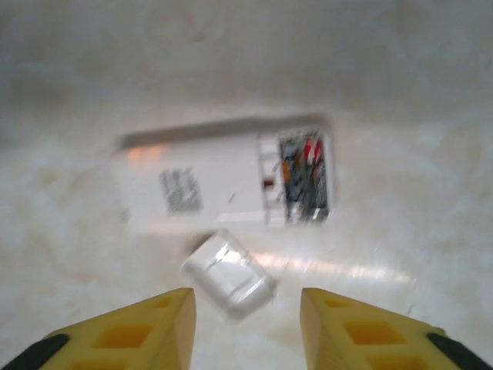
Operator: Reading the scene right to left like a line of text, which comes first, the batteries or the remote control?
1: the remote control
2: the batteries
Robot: 2: the batteries
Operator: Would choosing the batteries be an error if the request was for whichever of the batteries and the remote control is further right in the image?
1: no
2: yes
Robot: 1: no
